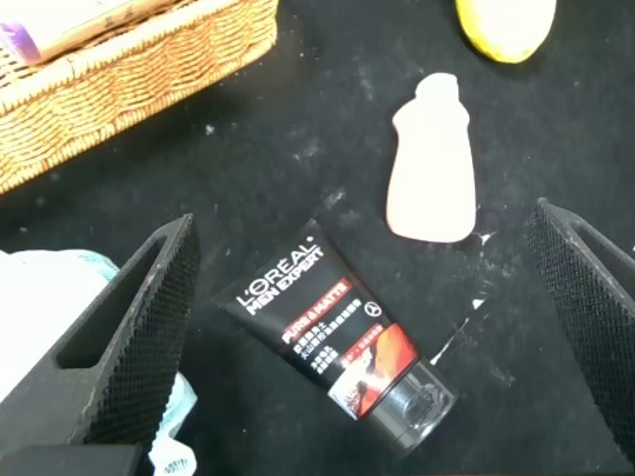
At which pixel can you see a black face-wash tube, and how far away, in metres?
(337, 342), 0.223 metres

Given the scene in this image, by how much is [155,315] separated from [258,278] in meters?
0.160

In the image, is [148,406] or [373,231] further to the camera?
[373,231]

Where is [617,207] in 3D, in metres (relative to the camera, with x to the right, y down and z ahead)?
(0.225, -0.023, 0.326)

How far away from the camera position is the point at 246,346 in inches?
9.65

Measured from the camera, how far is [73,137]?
0.801 ft

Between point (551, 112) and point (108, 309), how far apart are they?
355mm

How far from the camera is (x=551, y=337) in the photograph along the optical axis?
28.2 centimetres

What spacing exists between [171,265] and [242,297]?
0.482ft

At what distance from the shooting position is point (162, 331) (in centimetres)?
9.6

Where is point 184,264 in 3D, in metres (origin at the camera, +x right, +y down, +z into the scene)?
(-0.033, 0.006, 0.111)

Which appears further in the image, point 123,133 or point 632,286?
point 123,133

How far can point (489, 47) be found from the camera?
0.326m

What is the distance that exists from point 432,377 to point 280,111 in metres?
0.188

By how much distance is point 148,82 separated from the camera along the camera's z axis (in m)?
0.249

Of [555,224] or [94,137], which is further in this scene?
[94,137]

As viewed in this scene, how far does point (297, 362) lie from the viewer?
0.752 feet

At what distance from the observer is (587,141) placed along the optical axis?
0.339 m
